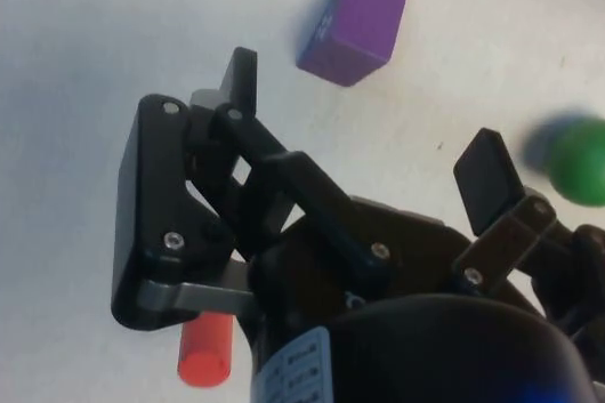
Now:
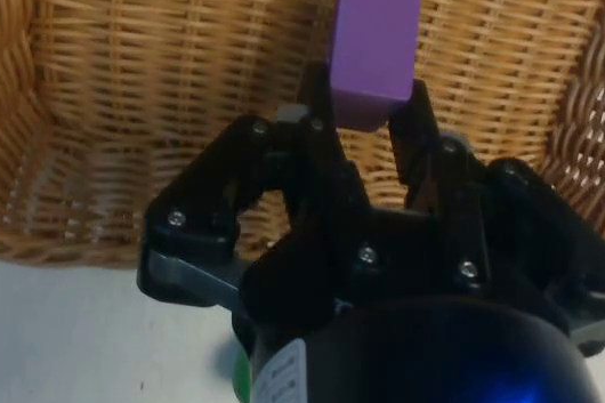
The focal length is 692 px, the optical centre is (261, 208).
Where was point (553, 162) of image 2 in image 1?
out of view
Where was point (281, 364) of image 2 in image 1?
moved
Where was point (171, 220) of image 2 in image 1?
moved
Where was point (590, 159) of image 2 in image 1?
out of view
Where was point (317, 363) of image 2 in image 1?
on the gripper
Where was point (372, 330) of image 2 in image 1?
on the gripper
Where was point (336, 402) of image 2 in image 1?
on the gripper
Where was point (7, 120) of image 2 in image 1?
out of view
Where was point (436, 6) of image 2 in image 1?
out of view
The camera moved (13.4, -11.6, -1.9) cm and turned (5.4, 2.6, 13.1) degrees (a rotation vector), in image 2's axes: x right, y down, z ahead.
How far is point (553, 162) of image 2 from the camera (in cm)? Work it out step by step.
In image 1: out of view, so can't triangulate
Estimated depth ≈ 32.6 cm
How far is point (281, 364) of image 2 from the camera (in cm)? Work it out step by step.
In image 1: it moved, so can't triangulate
Estimated depth ≈ 12.4 cm
